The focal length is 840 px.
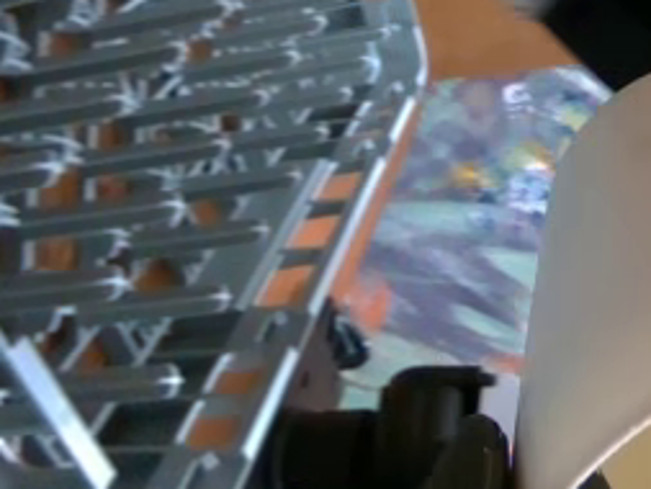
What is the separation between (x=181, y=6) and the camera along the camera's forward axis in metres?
0.501

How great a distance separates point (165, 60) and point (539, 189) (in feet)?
2.212

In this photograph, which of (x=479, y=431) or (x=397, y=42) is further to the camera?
(x=397, y=42)

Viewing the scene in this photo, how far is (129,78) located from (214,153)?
2.74 inches

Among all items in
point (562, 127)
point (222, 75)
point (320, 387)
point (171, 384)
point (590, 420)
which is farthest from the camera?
point (562, 127)

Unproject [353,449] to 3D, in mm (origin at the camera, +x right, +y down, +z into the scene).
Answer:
(20, 121, 523)

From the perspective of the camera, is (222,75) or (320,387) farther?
(320,387)

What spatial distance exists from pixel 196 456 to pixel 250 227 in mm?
148

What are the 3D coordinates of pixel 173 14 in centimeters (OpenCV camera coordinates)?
(-8.3, -13.1, 49.3)

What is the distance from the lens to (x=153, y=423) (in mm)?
435

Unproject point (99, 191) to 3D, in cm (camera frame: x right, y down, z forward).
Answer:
(-11.7, -3.0, 48.6)

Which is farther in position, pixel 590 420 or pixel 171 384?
pixel 171 384

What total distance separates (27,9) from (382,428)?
0.298 meters

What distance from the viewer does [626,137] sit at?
0.112 m

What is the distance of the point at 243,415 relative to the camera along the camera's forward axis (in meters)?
0.430

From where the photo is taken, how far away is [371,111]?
66.2 centimetres

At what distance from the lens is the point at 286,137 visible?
23.55 inches

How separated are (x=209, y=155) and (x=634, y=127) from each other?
421mm

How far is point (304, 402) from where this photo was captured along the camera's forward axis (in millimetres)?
601

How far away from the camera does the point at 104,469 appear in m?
0.328

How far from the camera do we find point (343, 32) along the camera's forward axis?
69.7cm

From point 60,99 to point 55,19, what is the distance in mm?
51

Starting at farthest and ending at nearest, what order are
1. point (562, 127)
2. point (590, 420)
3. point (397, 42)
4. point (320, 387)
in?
1. point (562, 127)
2. point (397, 42)
3. point (320, 387)
4. point (590, 420)
